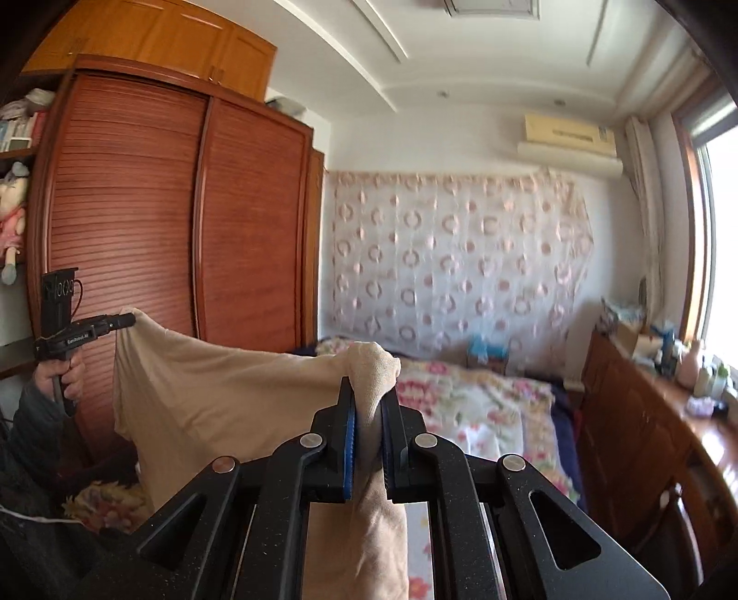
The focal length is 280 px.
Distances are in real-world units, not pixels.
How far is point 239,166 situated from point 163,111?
50.0cm

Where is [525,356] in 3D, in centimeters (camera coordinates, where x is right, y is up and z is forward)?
(129.4, -34.4, 204.9)

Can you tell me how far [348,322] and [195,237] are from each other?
177.5cm

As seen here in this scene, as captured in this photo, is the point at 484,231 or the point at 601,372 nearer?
the point at 601,372

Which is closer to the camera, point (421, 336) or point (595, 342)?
point (595, 342)

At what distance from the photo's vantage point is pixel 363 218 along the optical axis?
2412 millimetres

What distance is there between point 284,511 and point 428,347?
2.422 metres

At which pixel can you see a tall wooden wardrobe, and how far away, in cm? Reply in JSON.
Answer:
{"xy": [185, 222], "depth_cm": 99.4}

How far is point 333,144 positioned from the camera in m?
2.439

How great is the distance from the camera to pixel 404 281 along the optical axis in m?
2.380

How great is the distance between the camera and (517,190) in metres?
1.857

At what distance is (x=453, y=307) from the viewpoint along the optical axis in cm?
225.8

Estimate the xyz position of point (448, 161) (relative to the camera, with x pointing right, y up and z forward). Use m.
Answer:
(0.685, 1.276, 2.074)

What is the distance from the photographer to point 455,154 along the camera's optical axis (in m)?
2.038

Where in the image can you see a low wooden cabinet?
[646, 416]

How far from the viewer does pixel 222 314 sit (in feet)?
4.053

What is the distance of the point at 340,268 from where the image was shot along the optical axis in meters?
2.589

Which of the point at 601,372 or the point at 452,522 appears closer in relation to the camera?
the point at 452,522

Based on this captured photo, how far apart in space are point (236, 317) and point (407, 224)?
1.573 meters
